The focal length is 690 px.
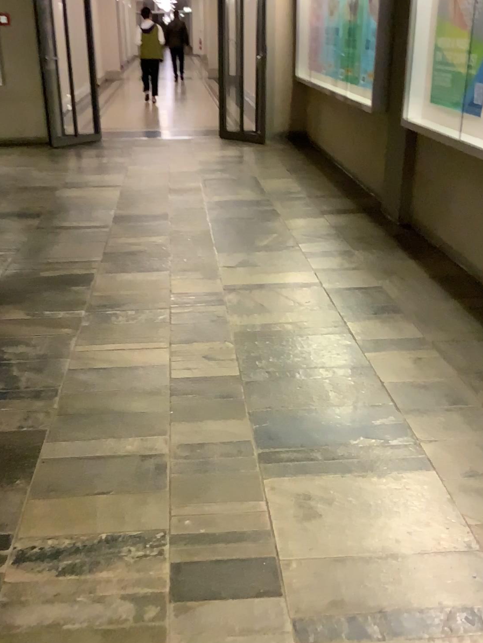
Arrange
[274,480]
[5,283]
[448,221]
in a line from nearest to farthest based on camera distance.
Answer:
[274,480]
[5,283]
[448,221]

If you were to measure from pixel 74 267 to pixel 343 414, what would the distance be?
222cm

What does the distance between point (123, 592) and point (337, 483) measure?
0.79 metres

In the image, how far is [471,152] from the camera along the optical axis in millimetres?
3885

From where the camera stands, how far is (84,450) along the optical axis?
2.47 m

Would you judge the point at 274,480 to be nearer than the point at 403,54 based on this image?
Yes

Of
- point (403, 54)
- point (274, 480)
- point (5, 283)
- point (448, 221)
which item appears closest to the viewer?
point (274, 480)

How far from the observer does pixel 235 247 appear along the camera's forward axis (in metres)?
4.60

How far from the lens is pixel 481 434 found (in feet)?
8.45

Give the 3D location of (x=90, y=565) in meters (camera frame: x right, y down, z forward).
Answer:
(-0.42, 0.68, 1.94)

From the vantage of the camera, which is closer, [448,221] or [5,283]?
[5,283]

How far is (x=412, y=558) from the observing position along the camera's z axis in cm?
197

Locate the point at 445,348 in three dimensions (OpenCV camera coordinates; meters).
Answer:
(0.94, 0.13, 3.24)

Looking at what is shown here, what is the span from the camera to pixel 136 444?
2.51 meters

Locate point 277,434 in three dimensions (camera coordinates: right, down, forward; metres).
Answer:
(0.13, 0.42, 2.57)

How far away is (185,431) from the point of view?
258 centimetres

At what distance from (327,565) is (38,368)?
165 centimetres

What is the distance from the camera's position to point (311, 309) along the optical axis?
3648 mm

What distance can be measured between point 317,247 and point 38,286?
5.99 ft

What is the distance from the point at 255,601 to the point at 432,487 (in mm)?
764

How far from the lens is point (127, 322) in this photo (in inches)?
138

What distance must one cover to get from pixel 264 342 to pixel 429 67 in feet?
8.09
